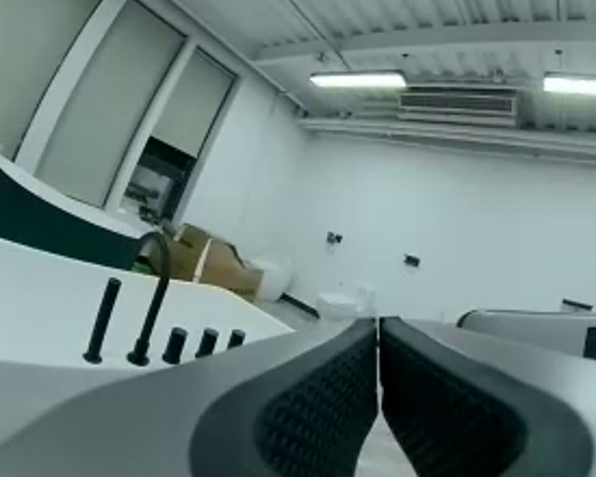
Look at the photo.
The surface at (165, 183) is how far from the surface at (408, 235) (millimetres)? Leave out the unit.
3033
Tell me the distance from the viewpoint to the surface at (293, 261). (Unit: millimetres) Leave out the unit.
4731
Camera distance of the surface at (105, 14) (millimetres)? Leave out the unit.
2677
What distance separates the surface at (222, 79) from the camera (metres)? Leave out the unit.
3.941
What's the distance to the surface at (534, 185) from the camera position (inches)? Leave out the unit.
110.9
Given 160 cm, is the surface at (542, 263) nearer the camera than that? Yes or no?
no
